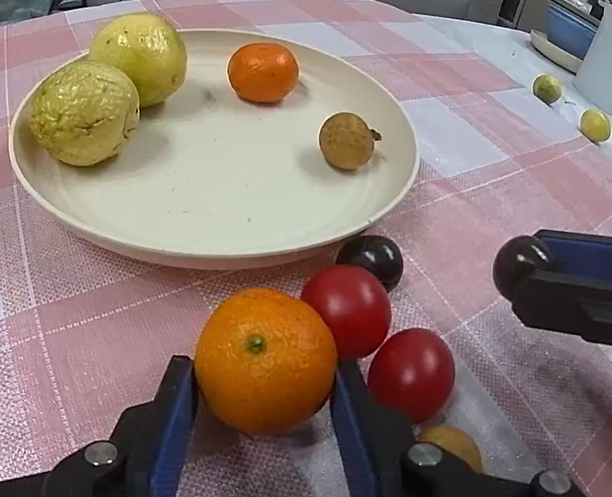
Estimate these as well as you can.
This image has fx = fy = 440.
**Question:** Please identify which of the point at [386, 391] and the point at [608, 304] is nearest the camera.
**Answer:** the point at [608, 304]

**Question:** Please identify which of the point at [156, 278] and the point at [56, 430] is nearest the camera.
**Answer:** the point at [56, 430]

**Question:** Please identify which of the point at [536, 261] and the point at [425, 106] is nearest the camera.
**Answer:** the point at [536, 261]

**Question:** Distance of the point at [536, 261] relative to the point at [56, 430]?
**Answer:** ~16.0 centimetres

